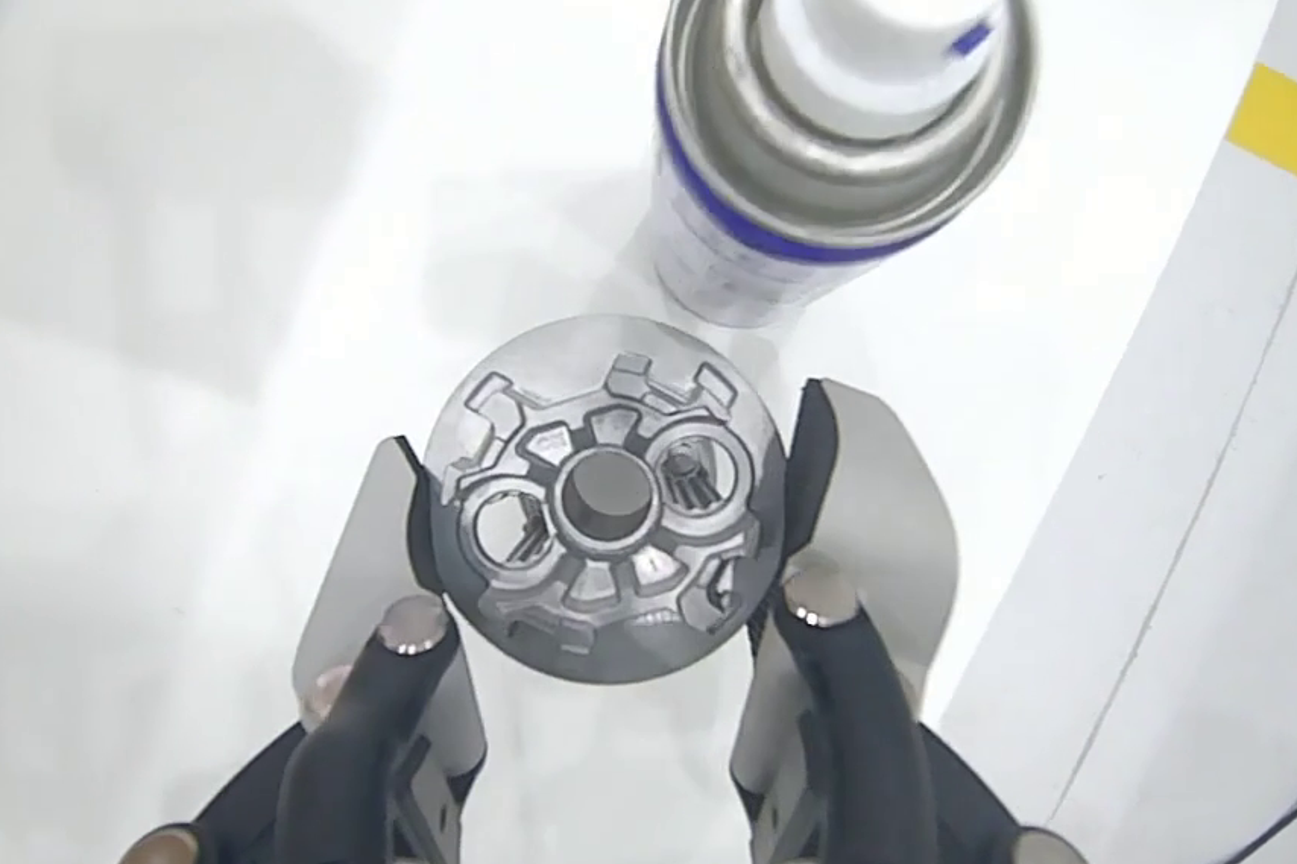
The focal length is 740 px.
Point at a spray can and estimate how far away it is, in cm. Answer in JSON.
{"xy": [846, 75], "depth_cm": 6.8}
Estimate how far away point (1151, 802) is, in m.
0.763
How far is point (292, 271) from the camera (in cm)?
18.1
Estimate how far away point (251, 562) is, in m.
0.186
